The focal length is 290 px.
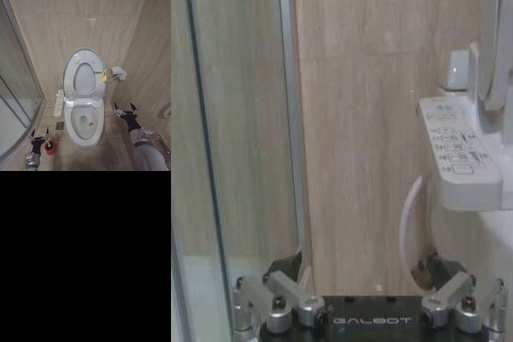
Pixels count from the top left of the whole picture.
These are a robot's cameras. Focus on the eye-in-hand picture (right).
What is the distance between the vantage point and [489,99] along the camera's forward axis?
0.393 metres

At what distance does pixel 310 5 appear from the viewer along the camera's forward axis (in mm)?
744

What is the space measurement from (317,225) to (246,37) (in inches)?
15.81

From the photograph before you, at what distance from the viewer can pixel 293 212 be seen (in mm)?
814

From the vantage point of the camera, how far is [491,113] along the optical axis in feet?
1.328

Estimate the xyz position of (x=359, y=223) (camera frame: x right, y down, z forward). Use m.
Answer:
(0.048, 0.108, 0.789)

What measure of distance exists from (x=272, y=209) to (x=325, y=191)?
0.147 m

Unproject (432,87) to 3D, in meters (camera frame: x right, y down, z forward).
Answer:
(0.232, -0.161, 0.727)

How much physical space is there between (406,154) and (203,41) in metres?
0.500

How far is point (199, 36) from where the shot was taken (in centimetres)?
47.7

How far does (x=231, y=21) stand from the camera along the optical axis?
0.578 m

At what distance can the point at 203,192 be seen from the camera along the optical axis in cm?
51.8

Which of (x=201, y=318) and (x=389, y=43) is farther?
(x=389, y=43)

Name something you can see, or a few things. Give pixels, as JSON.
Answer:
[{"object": "button panel", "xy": [461, 148]}]

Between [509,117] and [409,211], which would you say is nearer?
[509,117]

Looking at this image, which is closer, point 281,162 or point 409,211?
point 409,211

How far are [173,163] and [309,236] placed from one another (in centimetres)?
44.0

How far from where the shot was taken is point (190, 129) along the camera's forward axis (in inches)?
18.60
